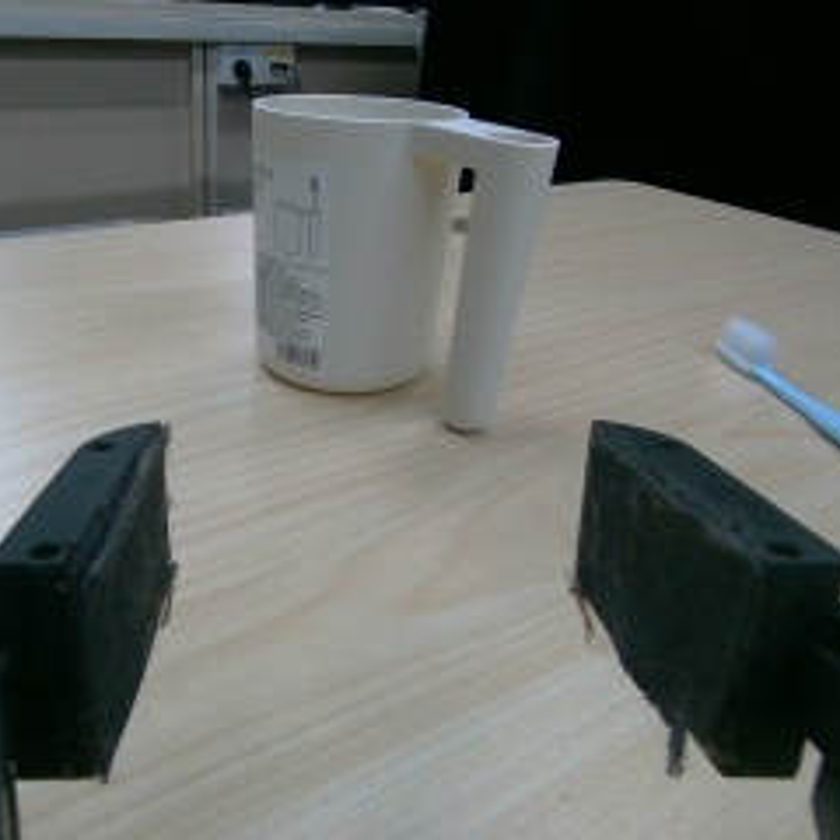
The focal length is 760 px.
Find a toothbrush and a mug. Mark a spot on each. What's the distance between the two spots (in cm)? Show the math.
Toothbrush: at (743, 344), depth ≈ 31.6 cm
Mug: at (358, 155), depth ≈ 23.4 cm
Difference in the image plane ≈ 17.4 cm
Depth difference = 31.6 - 23.4 = 8.2 cm
Distance = sqrt(difference in the image plane^2 + depth difference^2) = sqrt(17.4^2 + 8.2^2) = 19.2 cm
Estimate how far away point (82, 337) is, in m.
0.310
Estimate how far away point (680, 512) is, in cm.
7.8
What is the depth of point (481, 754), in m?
0.148
